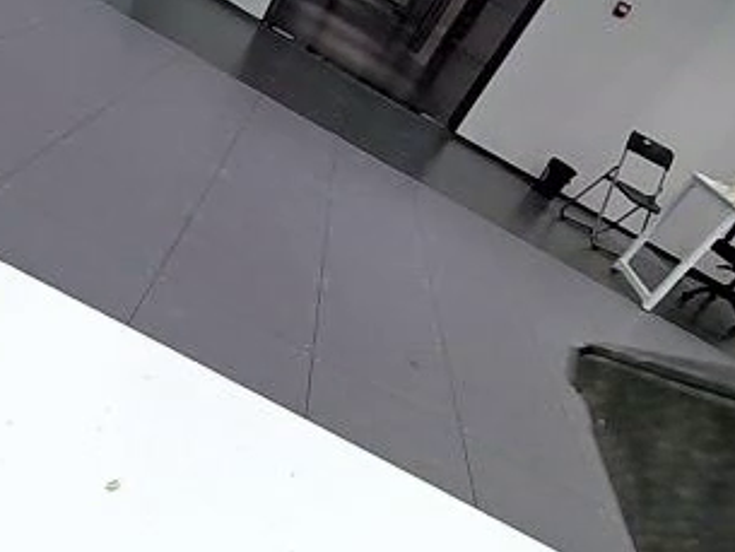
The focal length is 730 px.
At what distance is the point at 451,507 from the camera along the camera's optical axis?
442mm

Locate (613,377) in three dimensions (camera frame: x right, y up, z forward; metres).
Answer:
(0.029, -0.012, 0.093)

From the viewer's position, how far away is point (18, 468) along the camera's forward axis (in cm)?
28.6

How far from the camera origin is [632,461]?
8.8 cm

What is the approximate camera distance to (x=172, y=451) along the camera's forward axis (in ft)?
1.13

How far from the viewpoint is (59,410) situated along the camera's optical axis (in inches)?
12.84

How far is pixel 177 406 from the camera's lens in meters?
0.38

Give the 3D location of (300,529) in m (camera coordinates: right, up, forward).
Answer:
(-0.033, -0.126, 0.351)

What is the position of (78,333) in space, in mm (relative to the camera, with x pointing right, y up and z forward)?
(-158, -31, 380)

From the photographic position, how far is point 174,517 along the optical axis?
0.31 metres

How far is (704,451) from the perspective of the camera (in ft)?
0.25

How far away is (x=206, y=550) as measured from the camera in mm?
307
